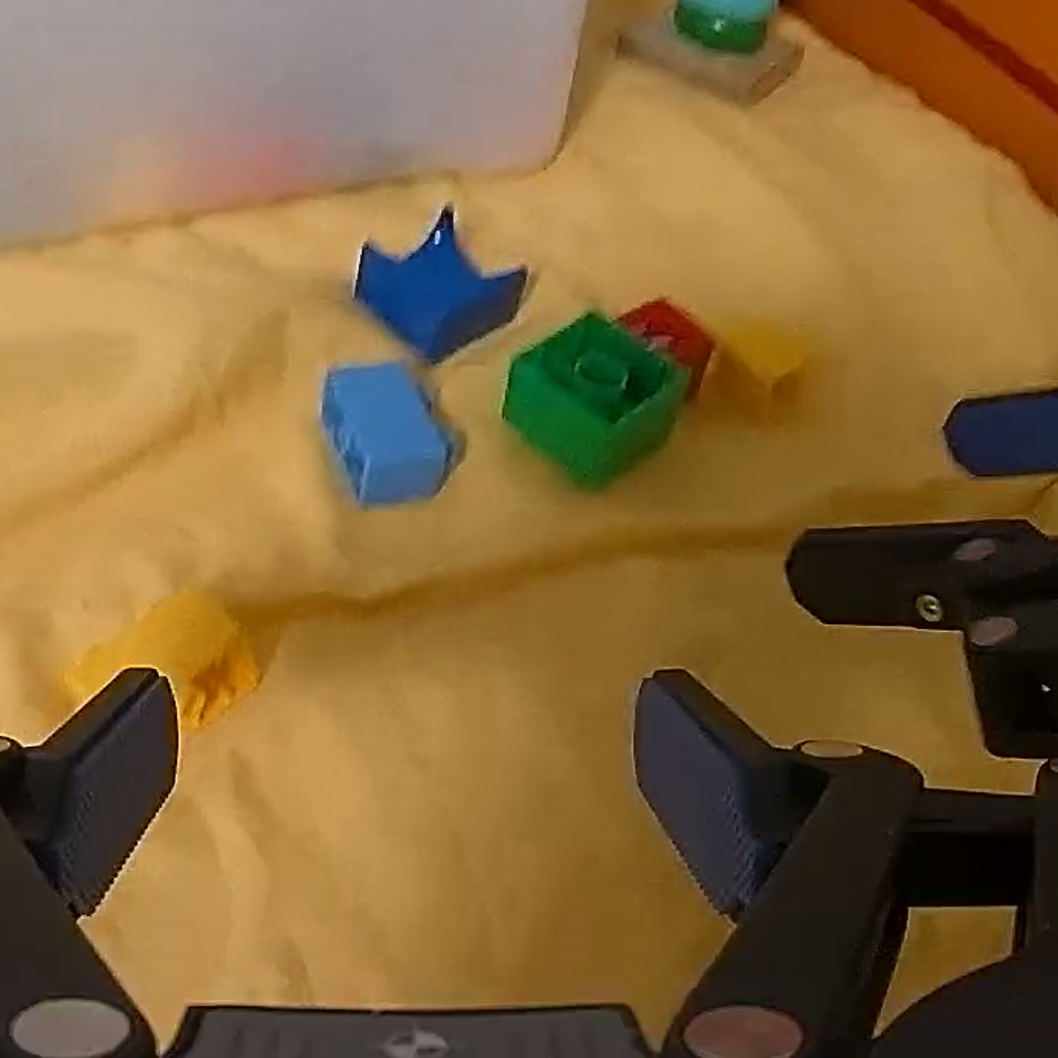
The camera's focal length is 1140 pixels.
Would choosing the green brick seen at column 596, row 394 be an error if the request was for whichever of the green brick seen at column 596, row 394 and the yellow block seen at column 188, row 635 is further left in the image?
yes
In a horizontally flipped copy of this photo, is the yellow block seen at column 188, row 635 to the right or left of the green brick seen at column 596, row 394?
right
